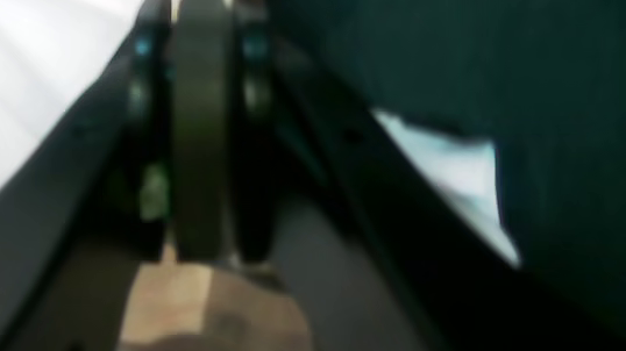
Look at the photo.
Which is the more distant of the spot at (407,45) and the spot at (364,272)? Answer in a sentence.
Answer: The spot at (407,45) sits farther back.
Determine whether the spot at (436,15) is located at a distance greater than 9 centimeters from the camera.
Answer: Yes.
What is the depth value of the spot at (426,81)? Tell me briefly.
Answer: 15.9 centimeters or so.
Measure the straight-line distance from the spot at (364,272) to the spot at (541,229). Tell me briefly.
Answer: Best guess: 10.8 centimeters.
